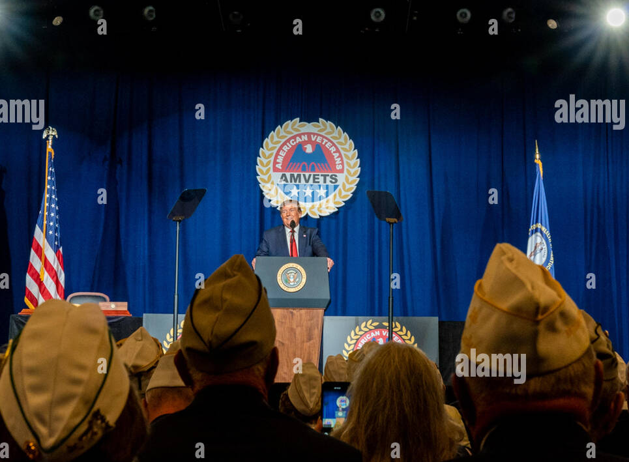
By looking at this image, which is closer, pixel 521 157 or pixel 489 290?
pixel 489 290

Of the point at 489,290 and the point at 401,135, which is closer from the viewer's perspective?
the point at 489,290

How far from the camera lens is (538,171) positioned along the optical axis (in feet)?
25.5

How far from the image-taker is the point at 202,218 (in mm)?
8013

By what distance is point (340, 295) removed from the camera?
7.90 m

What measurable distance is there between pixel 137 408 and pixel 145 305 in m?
7.00

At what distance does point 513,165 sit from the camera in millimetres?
8094

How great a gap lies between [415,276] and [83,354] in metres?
7.10

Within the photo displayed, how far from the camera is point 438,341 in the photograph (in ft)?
20.1

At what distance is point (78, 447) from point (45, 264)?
20.6ft

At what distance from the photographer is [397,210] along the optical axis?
198 inches

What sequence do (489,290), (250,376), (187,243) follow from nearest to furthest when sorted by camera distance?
1. (489,290)
2. (250,376)
3. (187,243)

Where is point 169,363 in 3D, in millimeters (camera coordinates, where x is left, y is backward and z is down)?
(429, -2151, 393)

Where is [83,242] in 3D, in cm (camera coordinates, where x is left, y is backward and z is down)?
(252, -794, 13)

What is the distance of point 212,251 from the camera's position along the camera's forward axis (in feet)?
26.2

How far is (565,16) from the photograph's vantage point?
804cm

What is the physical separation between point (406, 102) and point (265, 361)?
22.7 feet

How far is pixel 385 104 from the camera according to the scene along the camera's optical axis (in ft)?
26.8

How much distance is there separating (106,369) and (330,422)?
5.46 ft

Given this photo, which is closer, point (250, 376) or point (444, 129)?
point (250, 376)

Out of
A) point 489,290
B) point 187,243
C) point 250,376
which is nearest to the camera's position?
point 489,290

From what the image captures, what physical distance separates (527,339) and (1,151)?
7.93m

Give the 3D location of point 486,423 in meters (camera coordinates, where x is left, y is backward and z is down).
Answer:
(-0.26, -1.13, 0.30)
